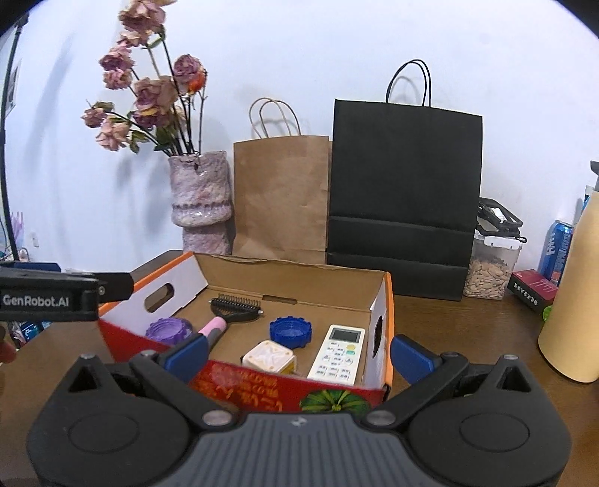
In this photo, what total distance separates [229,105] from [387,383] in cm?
60.6

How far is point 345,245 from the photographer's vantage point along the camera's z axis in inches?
18.43

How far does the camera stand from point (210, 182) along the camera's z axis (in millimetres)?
506

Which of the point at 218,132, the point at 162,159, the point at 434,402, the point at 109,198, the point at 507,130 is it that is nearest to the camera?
the point at 434,402

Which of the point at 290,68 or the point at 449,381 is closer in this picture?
the point at 449,381

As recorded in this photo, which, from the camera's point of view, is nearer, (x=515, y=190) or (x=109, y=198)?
(x=515, y=190)

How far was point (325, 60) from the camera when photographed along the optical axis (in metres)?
0.440

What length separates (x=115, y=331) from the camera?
0.834 ft

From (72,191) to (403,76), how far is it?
1.127 m

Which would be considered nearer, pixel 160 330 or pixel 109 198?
pixel 160 330

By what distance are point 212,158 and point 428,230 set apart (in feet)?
1.365

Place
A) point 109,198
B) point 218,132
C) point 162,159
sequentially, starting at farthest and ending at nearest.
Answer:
point 109,198
point 162,159
point 218,132

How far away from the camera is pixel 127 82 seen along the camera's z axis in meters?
0.406

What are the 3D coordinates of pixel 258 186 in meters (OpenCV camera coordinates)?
(-0.084, -0.166, 0.528)

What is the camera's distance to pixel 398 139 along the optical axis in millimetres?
384

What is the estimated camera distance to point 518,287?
1.406ft

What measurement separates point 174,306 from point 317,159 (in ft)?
1.152

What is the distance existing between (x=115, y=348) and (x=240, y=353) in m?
0.160

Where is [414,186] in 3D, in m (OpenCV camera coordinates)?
(0.182, -0.134, 0.401)

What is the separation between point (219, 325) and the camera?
349 mm

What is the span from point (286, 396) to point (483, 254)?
0.405m

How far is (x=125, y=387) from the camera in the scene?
0.238 ft

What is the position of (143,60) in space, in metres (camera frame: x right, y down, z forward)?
(-0.433, -0.580, 0.510)
